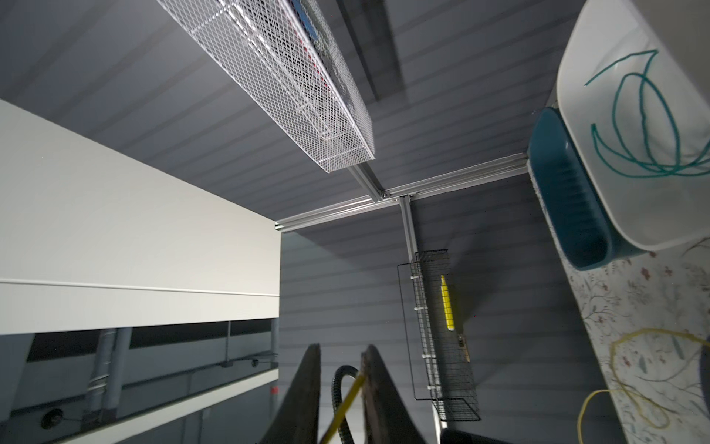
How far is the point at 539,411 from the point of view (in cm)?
61.5

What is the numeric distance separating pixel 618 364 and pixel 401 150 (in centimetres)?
62.0

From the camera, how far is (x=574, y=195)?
464 millimetres

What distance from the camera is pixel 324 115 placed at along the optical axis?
373 mm

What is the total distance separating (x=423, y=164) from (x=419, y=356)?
1.803 feet

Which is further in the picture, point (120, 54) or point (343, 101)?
point (120, 54)

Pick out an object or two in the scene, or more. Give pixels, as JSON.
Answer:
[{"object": "green cable", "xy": [645, 127]}, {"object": "yellow cable", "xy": [346, 403]}]

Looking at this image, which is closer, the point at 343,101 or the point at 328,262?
the point at 343,101

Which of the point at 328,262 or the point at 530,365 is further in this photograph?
the point at 328,262

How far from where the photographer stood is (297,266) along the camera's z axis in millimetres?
1023

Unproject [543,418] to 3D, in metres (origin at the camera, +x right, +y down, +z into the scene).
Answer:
(0.495, 0.464, 0.609)

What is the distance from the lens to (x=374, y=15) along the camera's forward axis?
378 mm

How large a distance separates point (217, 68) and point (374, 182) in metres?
0.548

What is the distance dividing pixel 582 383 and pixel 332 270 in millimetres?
733

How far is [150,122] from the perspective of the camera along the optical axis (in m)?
0.522

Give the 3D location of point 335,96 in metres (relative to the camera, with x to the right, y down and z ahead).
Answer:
(-0.010, -0.152, 0.337)

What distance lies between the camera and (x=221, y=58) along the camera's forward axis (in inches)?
10.96

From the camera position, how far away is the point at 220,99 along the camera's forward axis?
487 mm
